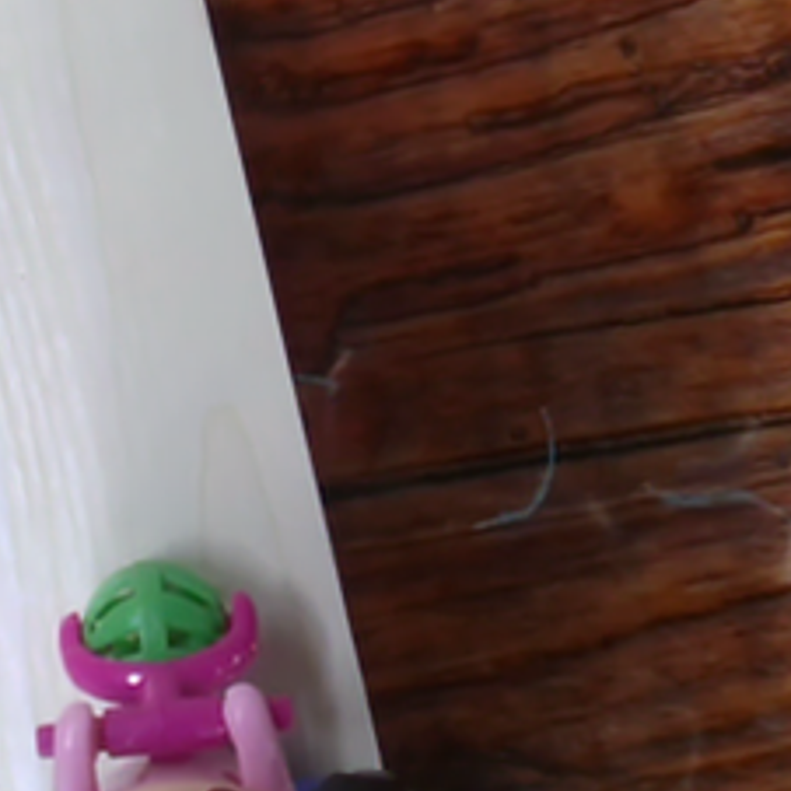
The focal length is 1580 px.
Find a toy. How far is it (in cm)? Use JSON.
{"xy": [162, 645], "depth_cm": 27.9}
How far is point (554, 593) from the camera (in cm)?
57.5
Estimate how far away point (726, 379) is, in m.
0.565
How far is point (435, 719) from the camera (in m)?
0.581
